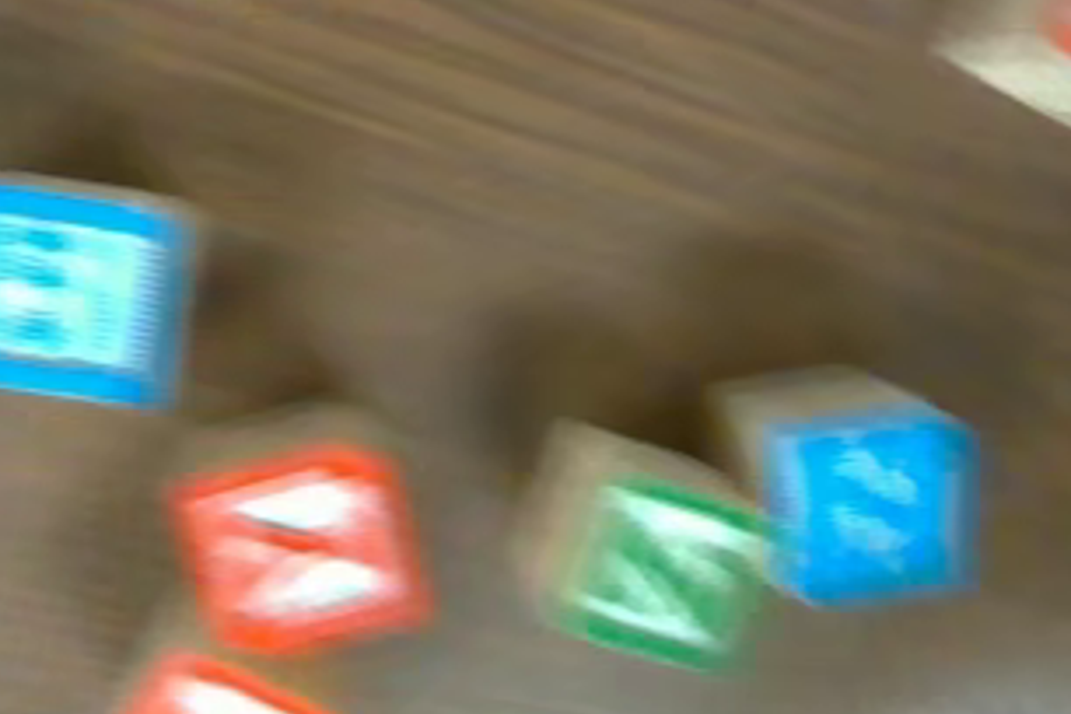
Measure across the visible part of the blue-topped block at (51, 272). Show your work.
Real size: about 3.2 cm
Edges: (36, 394), (63, 182)
Apparent size = sqrt((63 - 36)^2 + (394 - 182)^2) = 214 px
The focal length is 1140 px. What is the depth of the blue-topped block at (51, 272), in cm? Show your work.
Depth = focal length * real size / apparent size = 1140 * 3.2 / 214 = 17.0 cm
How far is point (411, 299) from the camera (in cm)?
20.5
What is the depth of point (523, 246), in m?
0.20
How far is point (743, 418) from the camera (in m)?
0.20
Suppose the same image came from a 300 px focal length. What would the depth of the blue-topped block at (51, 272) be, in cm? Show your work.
Depth = focal length * real size / apparent size = 300 * 3.2 / 214 = 4.5 cm
